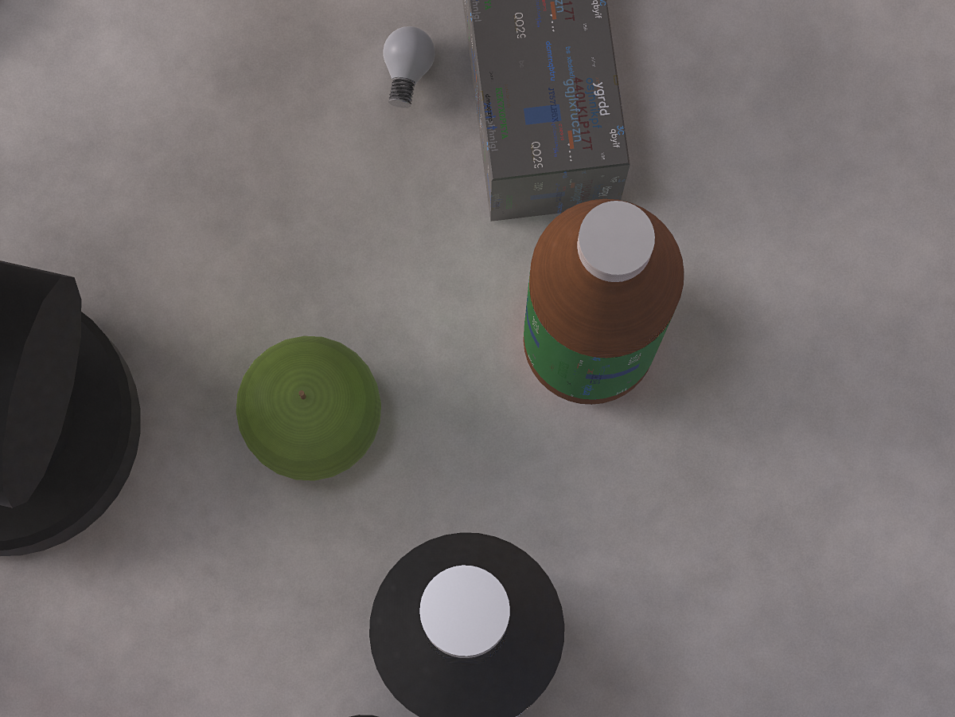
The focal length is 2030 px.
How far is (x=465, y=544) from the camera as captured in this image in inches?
30.79

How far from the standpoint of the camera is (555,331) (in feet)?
2.832

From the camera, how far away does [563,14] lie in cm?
95.4

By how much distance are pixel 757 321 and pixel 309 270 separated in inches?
8.77

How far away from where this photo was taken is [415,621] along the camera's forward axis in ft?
2.446

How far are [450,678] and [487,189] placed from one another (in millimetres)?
325

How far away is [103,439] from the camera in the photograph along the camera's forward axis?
957 millimetres

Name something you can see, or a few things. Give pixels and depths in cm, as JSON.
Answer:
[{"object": "bottle", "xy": [600, 299], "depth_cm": 83.1}]

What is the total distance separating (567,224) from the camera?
849mm

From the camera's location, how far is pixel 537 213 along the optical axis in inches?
39.70

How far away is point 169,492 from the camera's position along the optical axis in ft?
3.239

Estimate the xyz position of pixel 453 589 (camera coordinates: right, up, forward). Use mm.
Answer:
(-8, -77, 678)

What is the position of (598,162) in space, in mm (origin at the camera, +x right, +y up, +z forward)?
(56, 91, 941)

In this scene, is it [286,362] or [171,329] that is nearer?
[286,362]

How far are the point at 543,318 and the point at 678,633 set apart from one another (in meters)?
0.197

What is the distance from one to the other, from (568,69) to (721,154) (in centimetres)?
11.1
